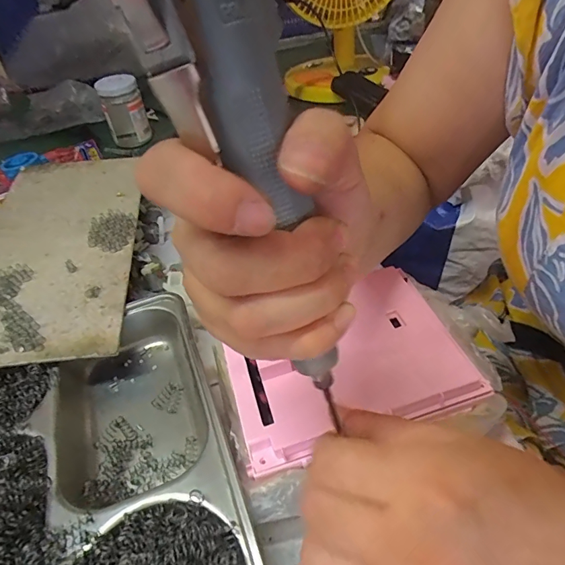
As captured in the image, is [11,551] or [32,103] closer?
[11,551]

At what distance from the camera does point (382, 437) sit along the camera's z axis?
0.670ft

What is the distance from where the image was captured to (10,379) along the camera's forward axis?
330 mm

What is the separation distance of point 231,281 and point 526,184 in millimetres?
204

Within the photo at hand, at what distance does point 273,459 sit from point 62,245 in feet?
0.983

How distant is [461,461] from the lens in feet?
0.543

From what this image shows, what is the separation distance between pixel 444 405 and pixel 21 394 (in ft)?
0.979

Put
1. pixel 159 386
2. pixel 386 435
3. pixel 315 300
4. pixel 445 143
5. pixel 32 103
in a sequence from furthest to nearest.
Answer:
pixel 32 103, pixel 159 386, pixel 445 143, pixel 386 435, pixel 315 300

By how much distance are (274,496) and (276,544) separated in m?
0.038

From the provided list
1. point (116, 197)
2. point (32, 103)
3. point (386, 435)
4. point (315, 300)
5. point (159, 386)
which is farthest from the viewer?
point (32, 103)

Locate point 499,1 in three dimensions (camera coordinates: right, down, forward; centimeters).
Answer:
(12.1, -15.7, 24.0)

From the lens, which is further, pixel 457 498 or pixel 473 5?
pixel 473 5

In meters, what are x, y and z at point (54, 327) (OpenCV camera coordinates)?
(-0.188, 0.037, 0.353)

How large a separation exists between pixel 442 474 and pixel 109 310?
0.296 metres

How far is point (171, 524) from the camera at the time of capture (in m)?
0.241

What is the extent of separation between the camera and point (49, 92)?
843 mm

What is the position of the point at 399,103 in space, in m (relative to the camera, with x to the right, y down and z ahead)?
(0.091, -0.138, 0.332)

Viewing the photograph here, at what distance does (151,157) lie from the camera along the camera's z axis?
0.438ft

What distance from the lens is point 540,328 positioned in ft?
1.334

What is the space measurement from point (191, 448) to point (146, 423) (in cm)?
4.6

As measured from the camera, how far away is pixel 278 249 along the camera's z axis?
0.141 meters

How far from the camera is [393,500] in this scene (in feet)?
0.519

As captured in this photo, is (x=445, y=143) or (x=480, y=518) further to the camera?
(x=445, y=143)
